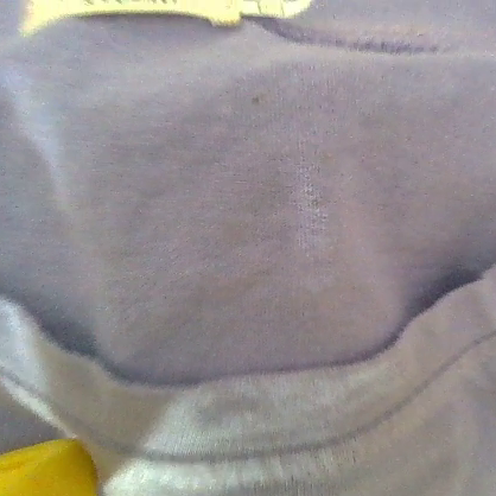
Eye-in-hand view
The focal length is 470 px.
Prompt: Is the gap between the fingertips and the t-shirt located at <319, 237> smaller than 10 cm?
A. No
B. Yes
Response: B

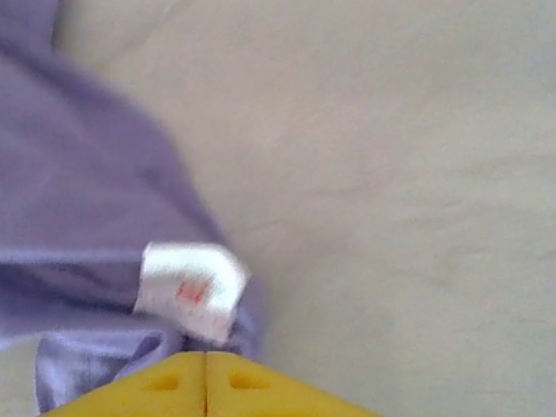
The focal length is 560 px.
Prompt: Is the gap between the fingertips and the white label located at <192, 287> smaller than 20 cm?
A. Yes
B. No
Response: A

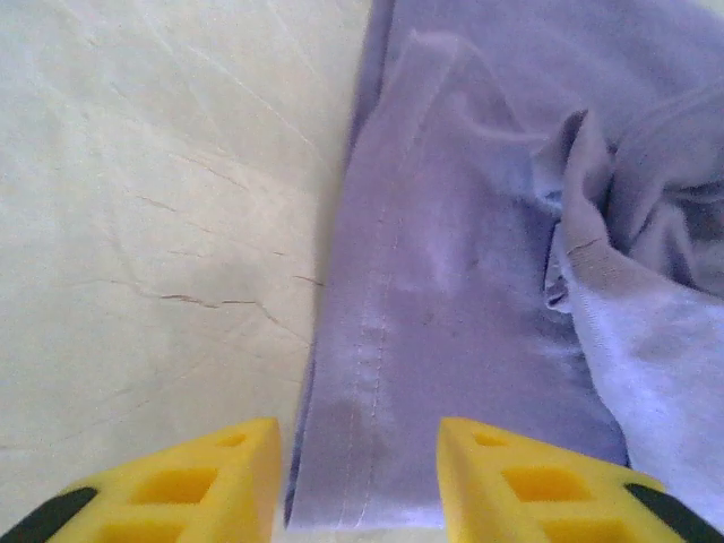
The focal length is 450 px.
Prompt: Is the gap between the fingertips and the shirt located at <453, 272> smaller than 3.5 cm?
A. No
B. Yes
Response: A

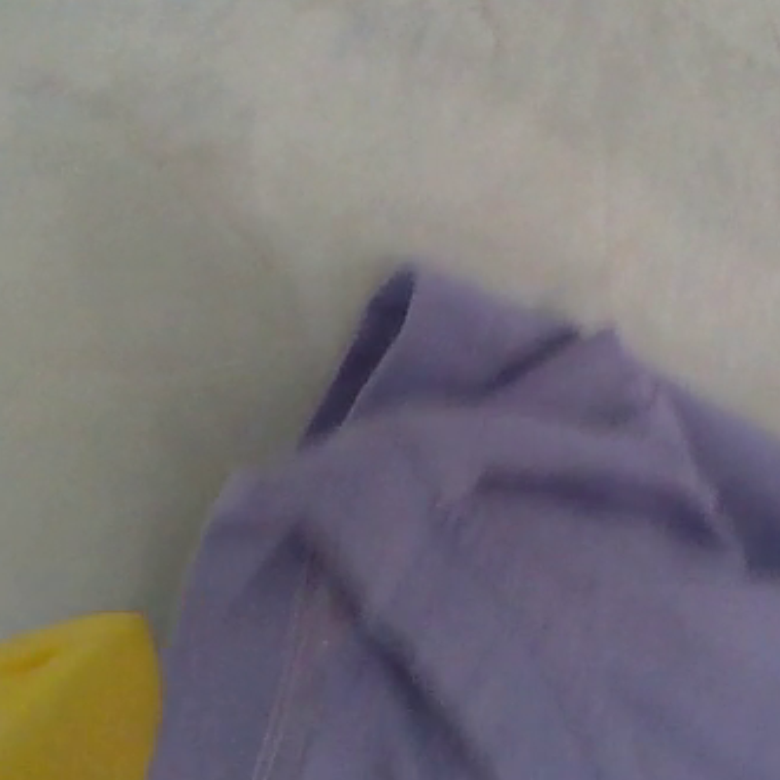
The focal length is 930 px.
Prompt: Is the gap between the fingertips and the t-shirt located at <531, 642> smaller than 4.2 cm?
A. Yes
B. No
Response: B

